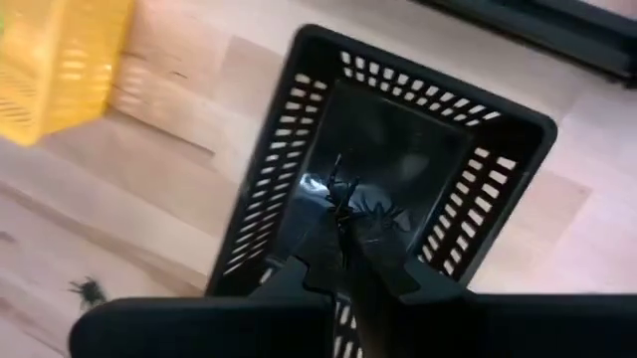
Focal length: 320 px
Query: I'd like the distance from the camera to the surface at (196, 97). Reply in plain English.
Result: It's 21.0 centimeters away.
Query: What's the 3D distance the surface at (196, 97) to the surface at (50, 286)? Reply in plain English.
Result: Around 21.4 centimeters, point to point.
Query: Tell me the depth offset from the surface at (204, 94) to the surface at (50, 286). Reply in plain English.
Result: The gap is 6.1 centimeters.
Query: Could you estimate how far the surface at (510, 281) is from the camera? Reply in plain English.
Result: Depth: 19.1 centimeters.
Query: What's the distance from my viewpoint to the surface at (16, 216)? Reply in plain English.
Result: 26.3 centimeters or so.
